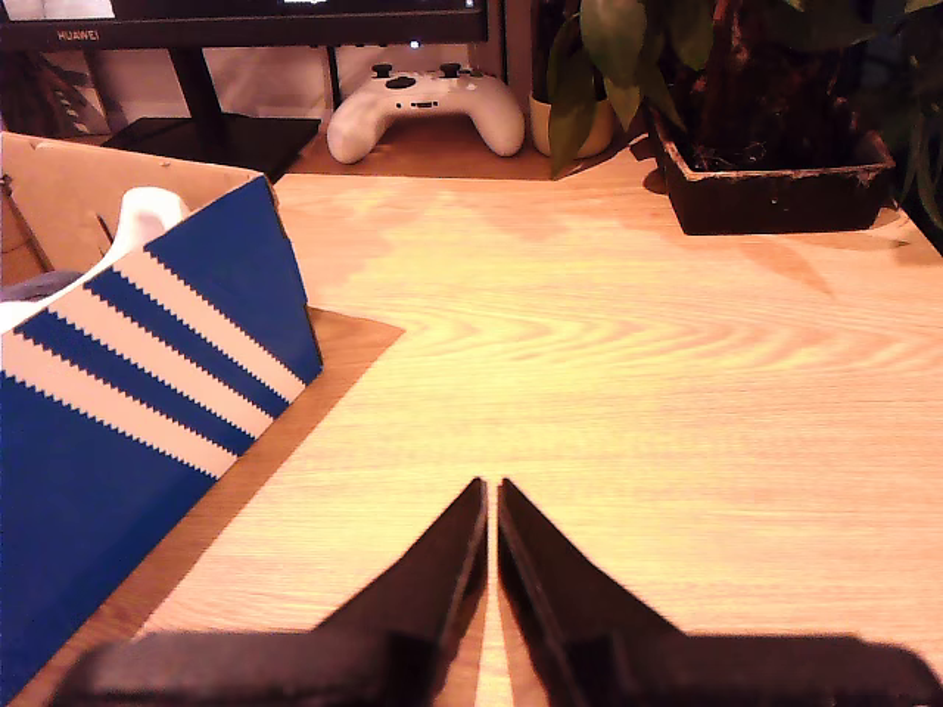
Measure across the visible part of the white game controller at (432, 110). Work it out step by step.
Physical size ≈ 14.8 cm
Endpoints: (333, 115), (517, 106)
Apparent size = √((517 - 333)² + (115 - 106)²) = 184 px
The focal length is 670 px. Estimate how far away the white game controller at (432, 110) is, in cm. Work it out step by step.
Depth = focal length × physical size / apparent size = 670 × 14.8 / 184 = 53.9 cm
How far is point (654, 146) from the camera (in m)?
0.493
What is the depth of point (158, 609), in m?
0.250
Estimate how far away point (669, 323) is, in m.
0.362
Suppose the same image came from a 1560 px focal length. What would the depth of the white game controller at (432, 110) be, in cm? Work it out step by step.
Depth = focal length × physical size / apparent size = 1560 × 14.8 / 184 = 125.5 cm
